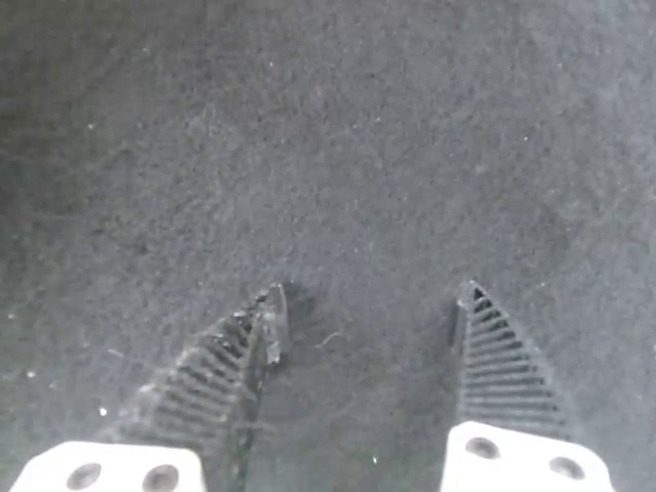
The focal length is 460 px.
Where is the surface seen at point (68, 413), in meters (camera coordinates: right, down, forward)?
(-0.064, 0.044, 0.117)

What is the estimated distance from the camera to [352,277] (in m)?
0.129

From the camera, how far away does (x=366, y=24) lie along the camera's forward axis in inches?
4.68

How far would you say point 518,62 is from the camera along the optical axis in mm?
128

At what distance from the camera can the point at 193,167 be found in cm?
11.5

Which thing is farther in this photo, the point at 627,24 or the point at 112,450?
the point at 627,24

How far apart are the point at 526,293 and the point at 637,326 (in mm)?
43

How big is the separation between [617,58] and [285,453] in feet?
0.484

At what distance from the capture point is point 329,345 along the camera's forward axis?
0.428 feet

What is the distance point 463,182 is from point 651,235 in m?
0.067

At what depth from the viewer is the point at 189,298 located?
12.0cm

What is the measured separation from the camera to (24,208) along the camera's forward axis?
109 millimetres

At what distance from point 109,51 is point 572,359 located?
15.8 centimetres

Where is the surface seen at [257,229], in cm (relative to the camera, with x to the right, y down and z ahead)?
(-1.7, -0.3, 12.1)

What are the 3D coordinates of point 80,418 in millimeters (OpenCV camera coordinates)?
(-61, 45, 118)

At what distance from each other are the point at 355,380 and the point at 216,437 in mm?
60

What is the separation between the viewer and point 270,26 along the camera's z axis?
114 millimetres

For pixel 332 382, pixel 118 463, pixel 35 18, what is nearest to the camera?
pixel 118 463

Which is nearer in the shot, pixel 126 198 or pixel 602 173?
pixel 126 198

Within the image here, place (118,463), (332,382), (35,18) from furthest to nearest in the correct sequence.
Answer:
(332,382) → (35,18) → (118,463)

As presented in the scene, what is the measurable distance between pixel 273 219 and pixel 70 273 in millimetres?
50

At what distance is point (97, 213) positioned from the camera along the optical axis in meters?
0.112

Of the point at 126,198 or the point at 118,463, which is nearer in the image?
the point at 118,463
